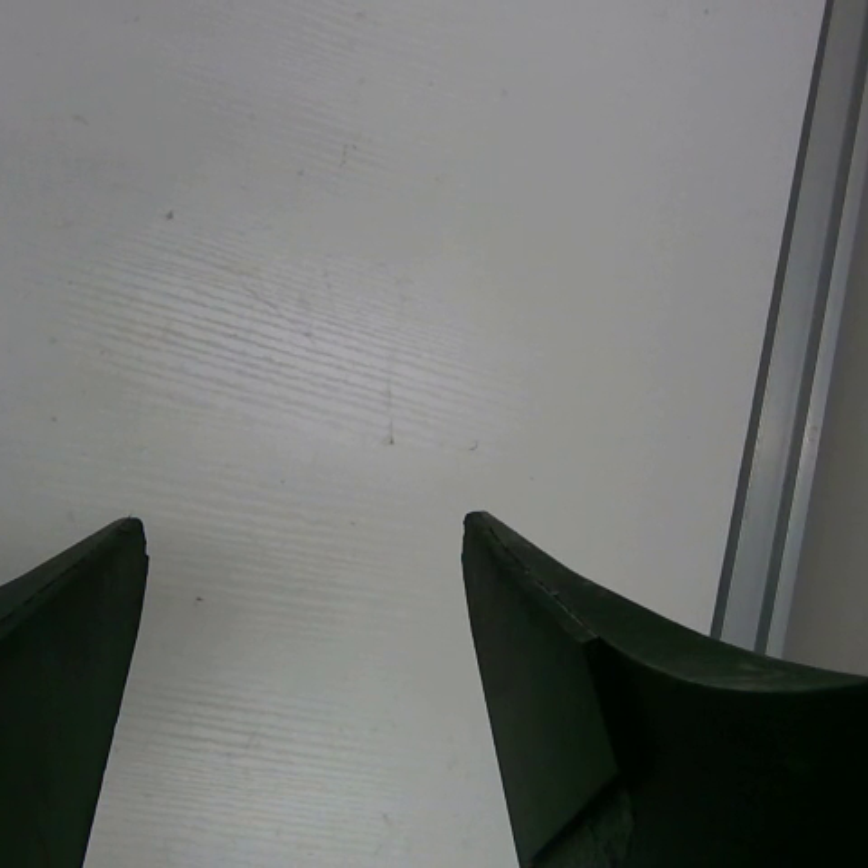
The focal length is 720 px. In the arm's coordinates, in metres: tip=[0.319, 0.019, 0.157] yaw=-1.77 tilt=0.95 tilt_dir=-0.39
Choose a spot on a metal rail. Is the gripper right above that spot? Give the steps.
Metal rail: pixel (796, 362)
Where the gripper would land: (227, 506)
Offset right in the picture ~ 0.287 m
Offset up in the picture ~ 0.066 m
Picture right, in the arm's axes = (cos(yaw), sin(yaw)) = (cos(-1.77), sin(-1.77)) = (-0.198, -0.980)
Picture up, in the arm's axes = (-sin(yaw), cos(yaw)) = (0.980, -0.198)
Move = offset right * picture right + offset up * picture up = 0.287 * (-0.198, -0.980) + 0.066 * (0.980, -0.198) = (0.008, -0.294) m
New position = tip + move = (0.319, 0.019) + (0.008, -0.294) = (0.327, -0.275) m
Length of the move = sqrt(0.008**2 + (-0.294)**2) = 0.294 m
Lined up (within 0.02 m)? 0.294 >= 0.02, so no
